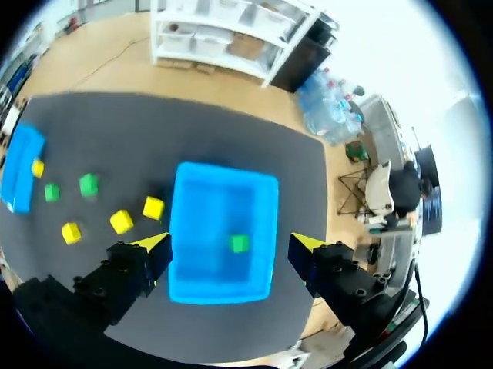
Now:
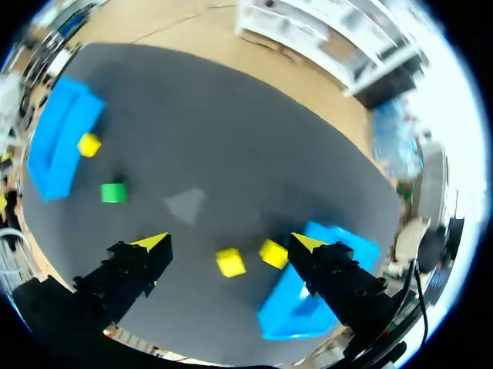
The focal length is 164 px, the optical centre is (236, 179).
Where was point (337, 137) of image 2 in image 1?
[199, 107]
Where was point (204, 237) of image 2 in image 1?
[109, 208]
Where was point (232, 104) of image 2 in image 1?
[117, 115]
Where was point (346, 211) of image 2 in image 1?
[226, 160]
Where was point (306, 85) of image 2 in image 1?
[223, 90]
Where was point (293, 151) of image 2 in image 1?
[158, 129]
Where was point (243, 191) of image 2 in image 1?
[126, 167]
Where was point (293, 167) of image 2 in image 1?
[160, 140]
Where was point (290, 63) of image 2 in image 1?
[204, 76]
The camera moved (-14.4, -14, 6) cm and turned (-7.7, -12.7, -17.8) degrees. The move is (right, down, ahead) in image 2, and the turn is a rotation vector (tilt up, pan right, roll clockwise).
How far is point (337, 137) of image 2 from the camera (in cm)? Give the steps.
Match in image 1: (199, 107)
Lens distortion: too large to triangulate
Depth by eye ≈ 26.6 cm
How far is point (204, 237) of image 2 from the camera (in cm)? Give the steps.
Match in image 1: (109, 208)
Lens distortion: too large to triangulate
Depth by eye ≈ 23.8 cm
